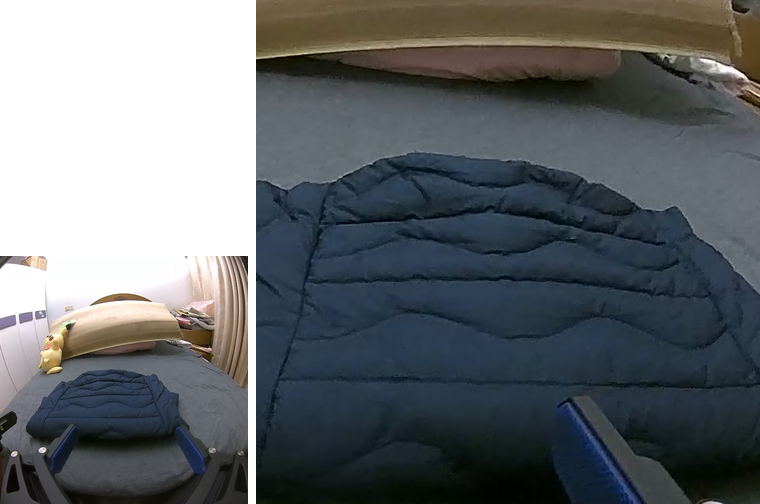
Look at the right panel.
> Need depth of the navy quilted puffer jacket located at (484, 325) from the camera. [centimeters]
approximately 35.9cm
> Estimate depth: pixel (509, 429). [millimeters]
approximately 300mm
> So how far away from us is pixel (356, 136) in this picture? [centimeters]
approximately 68.2cm
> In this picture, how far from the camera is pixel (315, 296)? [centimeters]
approximately 35.6cm
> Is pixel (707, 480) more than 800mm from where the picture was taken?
no
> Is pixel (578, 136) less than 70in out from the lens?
yes
